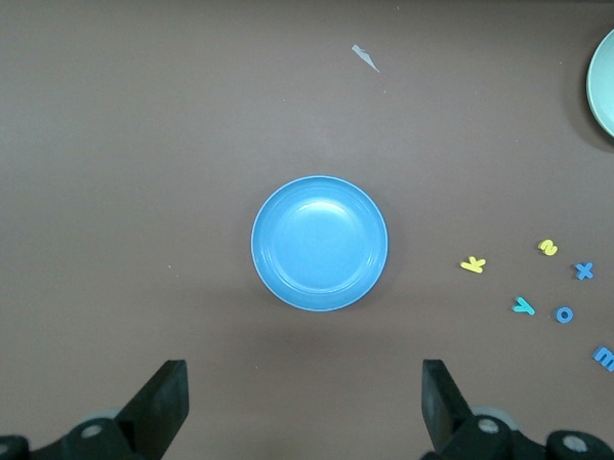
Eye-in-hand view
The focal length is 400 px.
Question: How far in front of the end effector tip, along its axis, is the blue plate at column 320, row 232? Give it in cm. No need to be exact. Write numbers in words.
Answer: Forty-three centimetres.

